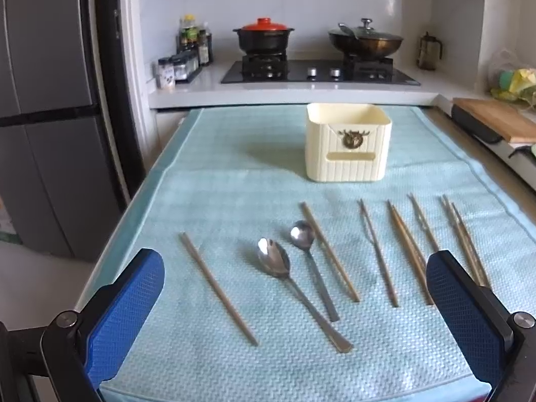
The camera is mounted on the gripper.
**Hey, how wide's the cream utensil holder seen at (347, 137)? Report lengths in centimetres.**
16.5 centimetres

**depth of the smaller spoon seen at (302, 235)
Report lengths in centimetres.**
47.3 centimetres

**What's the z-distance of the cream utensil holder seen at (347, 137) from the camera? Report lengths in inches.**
23.1 inches

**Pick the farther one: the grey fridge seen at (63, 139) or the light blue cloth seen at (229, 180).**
the grey fridge

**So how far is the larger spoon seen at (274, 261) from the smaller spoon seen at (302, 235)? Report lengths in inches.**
2.7 inches

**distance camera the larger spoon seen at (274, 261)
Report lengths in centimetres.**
42.4 centimetres

